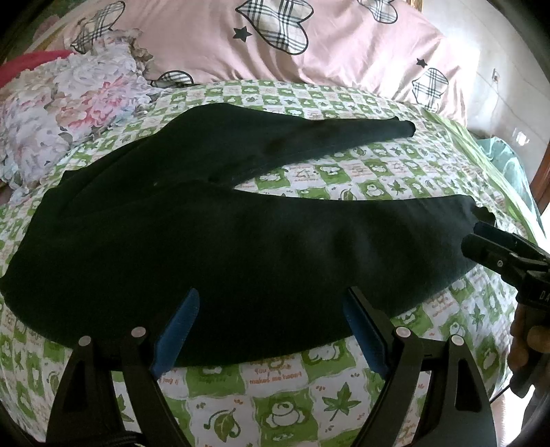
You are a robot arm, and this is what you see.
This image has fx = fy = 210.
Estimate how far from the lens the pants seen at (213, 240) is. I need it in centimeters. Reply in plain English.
Roughly 15.9 cm from the viewpoint.
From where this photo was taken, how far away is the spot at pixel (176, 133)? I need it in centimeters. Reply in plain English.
Its depth is about 21.3 cm.
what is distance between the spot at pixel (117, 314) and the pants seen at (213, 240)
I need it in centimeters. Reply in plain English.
I'd say 9.8 cm.
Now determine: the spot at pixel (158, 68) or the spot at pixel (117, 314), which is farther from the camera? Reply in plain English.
That's the spot at pixel (158, 68).
